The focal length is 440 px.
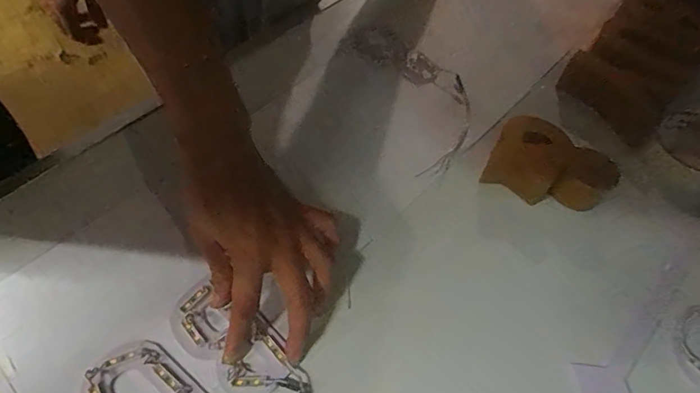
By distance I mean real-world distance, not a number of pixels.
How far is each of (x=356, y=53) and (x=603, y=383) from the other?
0.421 m

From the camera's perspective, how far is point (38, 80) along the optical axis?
2.669 feet

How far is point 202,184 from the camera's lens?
1.064ft

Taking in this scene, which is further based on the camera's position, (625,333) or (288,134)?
(288,134)

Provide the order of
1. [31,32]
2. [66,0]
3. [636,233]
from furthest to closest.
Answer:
1. [31,32]
2. [66,0]
3. [636,233]

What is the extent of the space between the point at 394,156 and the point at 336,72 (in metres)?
0.140

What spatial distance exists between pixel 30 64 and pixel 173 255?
2.123 ft

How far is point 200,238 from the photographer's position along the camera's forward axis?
0.341 meters

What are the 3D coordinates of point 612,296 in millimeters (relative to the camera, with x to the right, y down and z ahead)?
(235, 90, 394)

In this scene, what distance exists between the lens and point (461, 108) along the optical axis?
1.630 feet

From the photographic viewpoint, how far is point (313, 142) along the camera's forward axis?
47.2cm

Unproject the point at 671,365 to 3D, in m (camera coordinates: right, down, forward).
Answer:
(0.266, 0.140, 0.364)

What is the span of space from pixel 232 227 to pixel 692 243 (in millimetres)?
423

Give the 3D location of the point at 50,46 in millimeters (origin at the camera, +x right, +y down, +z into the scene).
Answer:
(-543, -272, 799)

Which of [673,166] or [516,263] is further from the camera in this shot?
[673,166]

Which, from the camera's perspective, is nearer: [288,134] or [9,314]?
[9,314]

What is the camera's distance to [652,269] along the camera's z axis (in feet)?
1.327

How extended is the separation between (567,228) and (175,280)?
0.365m

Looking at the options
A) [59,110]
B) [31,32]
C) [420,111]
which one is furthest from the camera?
[59,110]

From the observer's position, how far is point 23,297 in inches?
14.12

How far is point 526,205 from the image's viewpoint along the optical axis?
43.7 centimetres

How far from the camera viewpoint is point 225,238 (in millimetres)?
322

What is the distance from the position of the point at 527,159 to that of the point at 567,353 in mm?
182
